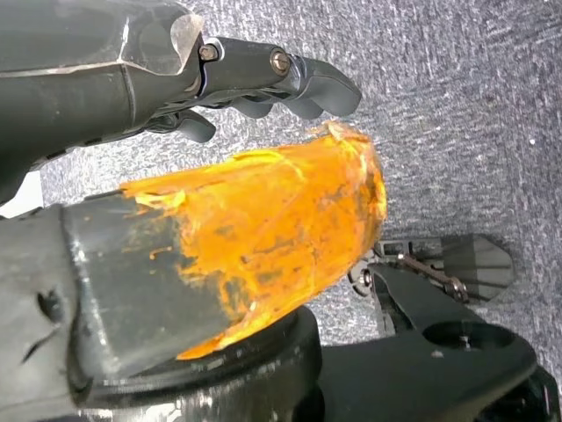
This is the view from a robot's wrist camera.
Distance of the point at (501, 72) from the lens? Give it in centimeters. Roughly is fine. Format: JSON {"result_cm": 48}
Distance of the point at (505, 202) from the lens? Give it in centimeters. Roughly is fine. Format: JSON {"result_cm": 49}
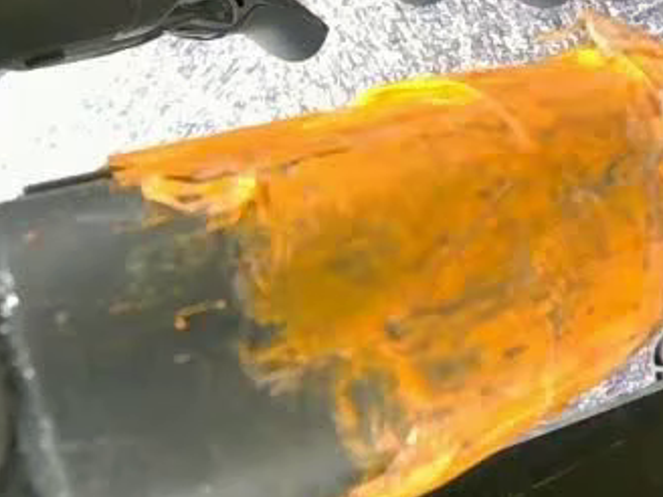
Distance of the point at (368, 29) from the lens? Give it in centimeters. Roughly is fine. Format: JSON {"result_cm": 72}
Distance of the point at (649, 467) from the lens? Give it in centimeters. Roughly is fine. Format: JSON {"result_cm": 16}
